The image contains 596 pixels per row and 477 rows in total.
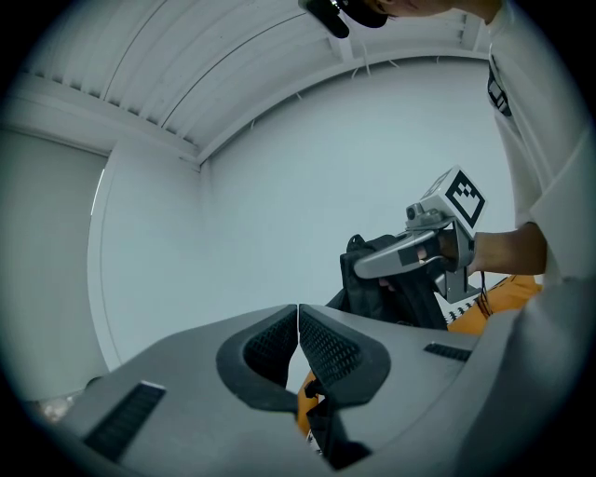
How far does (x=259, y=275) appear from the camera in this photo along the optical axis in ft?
4.008

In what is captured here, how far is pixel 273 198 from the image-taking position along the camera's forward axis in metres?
1.251

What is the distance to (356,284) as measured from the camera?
0.521 feet

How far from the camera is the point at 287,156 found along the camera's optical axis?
1250 mm

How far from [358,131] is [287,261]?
1.299m

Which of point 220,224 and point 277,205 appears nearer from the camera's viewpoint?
point 277,205

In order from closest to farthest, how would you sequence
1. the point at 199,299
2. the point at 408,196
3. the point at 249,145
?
the point at 408,196 → the point at 199,299 → the point at 249,145

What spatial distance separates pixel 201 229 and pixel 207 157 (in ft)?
3.377

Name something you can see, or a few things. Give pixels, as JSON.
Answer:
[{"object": "backpack", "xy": [326, 433]}, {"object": "bag", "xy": [368, 300]}]

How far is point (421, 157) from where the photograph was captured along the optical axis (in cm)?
82.4

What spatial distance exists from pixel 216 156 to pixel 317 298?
7.196 ft

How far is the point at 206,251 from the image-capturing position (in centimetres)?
145.8

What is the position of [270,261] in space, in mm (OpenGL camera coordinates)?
(-248, -209, -1193)

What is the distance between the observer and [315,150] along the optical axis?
3.780 ft

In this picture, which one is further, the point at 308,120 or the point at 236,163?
the point at 236,163

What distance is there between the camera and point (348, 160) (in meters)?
1.038

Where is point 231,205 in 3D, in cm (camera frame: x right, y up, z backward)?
(-74.5, 35.0, -144.4)

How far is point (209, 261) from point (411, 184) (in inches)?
81.62
